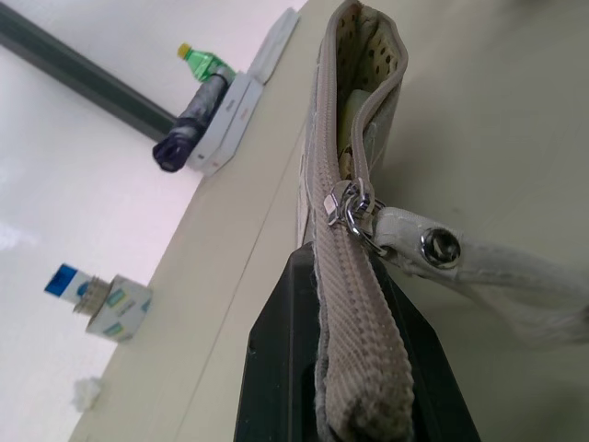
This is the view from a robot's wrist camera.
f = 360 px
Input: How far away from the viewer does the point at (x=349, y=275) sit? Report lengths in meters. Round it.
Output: 0.06 m
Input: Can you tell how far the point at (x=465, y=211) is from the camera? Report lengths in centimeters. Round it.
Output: 14 cm
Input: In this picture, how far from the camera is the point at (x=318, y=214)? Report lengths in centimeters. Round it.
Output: 8 cm
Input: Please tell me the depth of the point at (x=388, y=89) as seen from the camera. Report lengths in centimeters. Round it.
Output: 12 cm
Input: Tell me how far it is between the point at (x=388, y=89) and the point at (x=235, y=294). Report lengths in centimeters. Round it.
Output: 22 cm
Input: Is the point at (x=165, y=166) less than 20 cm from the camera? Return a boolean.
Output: false
